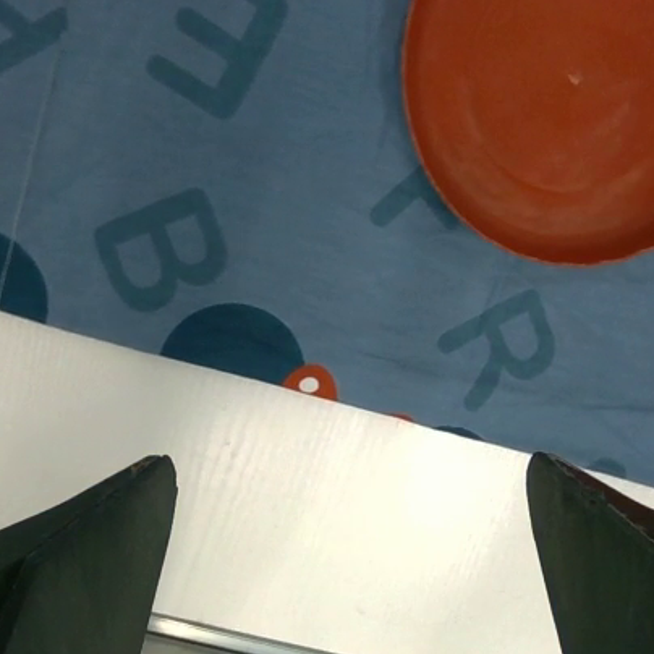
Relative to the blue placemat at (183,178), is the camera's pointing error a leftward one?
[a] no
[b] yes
a
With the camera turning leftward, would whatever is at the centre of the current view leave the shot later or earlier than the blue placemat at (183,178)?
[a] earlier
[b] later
a
